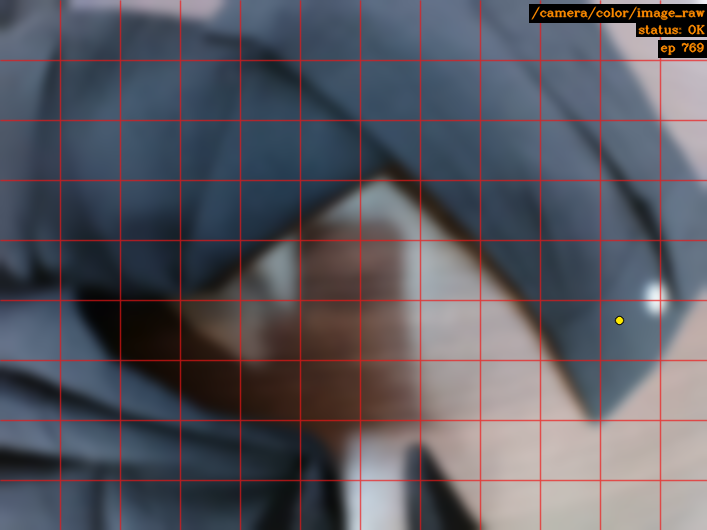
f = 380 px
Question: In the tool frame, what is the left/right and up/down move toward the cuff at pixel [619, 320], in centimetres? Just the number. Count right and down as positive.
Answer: (9.6, -2.0)

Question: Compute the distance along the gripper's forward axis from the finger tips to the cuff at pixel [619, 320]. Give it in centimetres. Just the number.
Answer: 3.6

